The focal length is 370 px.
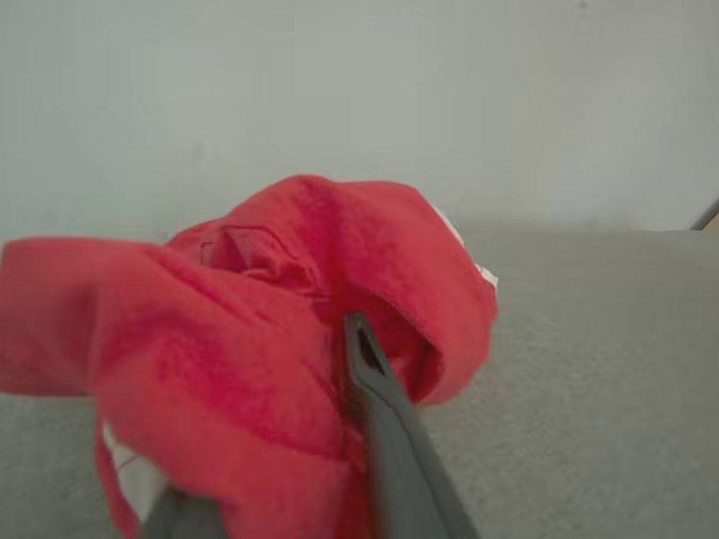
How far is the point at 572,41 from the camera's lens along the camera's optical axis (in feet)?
1.265

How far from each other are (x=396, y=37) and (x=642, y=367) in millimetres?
289

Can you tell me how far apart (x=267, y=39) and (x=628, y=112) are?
460mm

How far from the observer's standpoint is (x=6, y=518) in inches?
3.60

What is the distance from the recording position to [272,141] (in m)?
0.320

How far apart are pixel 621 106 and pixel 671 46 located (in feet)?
0.247

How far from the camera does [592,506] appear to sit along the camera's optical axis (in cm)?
11.8

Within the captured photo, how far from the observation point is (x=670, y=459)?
0.453 feet

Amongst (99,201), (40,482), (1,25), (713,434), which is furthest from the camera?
(99,201)

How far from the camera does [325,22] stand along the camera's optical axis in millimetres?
281

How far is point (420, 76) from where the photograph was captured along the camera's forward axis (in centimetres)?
34.2

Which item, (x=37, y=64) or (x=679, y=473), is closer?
(x=679, y=473)

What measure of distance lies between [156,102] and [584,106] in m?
0.451

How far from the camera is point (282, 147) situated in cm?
32.8

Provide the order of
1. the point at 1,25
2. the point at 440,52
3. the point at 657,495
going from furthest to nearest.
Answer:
the point at 440,52 > the point at 1,25 > the point at 657,495

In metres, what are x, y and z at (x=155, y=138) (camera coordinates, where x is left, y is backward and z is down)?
(0.160, -0.277, -0.103)

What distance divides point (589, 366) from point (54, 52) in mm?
357

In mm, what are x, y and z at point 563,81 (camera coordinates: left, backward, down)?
(-213, -414, -198)

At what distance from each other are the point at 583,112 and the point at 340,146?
303 mm

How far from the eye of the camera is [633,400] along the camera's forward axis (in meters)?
0.161

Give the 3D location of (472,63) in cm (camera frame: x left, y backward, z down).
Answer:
(-10.1, -35.6, -18.8)

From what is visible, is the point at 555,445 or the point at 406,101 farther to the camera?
the point at 406,101

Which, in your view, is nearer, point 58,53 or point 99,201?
point 58,53
